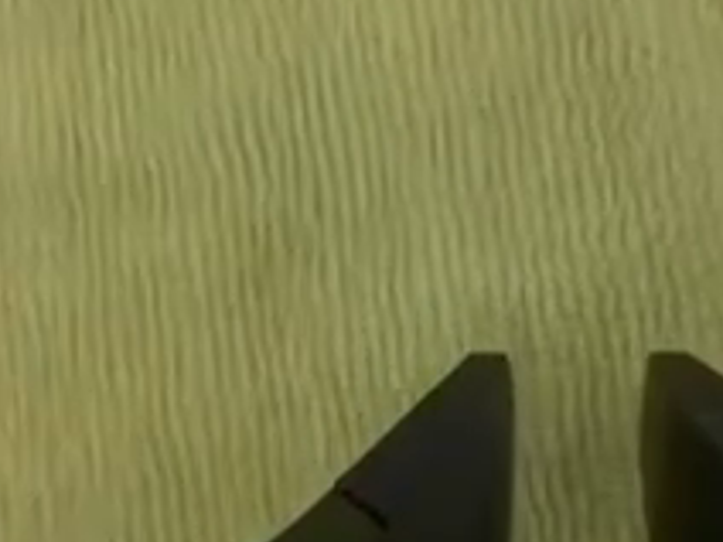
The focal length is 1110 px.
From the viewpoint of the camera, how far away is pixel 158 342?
0.417 ft

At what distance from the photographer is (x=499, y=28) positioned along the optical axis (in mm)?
125

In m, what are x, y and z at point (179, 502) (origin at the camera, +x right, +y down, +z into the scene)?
(-0.019, 0.025, 0.124)

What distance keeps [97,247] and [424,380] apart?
41 mm

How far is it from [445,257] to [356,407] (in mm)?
19

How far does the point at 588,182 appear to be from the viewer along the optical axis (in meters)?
0.120

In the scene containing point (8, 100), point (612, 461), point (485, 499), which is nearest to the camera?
point (485, 499)

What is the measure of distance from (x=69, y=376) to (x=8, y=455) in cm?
1.1

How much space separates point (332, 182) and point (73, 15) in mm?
39

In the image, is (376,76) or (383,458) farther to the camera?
(376,76)

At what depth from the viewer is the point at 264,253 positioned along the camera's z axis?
4.98 inches

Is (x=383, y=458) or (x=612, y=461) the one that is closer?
(x=383, y=458)

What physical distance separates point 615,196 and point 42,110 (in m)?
0.068

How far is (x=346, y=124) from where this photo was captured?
127mm

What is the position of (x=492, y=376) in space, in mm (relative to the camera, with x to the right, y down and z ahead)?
(12, 9, 97)

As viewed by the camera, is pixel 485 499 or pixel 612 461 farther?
pixel 612 461

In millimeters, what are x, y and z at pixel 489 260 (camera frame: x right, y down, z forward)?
(14, -1, 121)

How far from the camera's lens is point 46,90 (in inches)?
5.31

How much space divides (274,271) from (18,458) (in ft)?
0.115

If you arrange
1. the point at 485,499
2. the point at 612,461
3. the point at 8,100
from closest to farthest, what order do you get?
the point at 485,499
the point at 612,461
the point at 8,100

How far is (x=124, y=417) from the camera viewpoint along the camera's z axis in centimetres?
12.6

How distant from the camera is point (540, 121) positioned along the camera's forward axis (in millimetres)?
122

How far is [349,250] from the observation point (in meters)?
0.125
